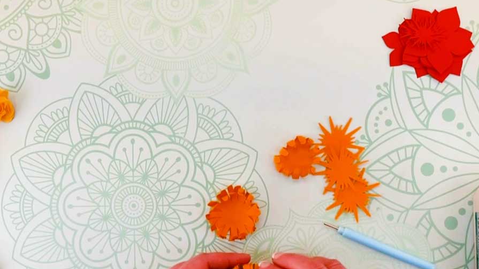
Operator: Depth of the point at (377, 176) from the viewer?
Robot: 56.6 centimeters.
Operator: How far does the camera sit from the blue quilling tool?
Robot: 55.3 centimeters.
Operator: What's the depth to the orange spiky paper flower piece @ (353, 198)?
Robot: 56.0 centimeters.
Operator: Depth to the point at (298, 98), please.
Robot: 56.5 centimeters.
